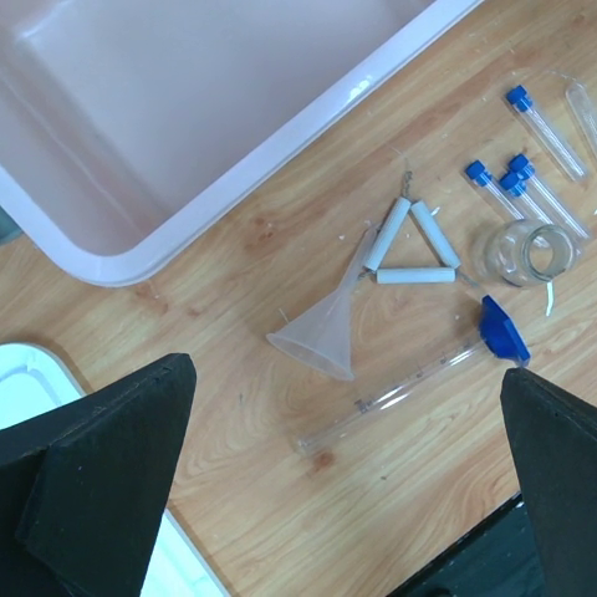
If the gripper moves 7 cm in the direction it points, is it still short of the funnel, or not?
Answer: yes
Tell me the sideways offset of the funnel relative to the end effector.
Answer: 2.6 cm left
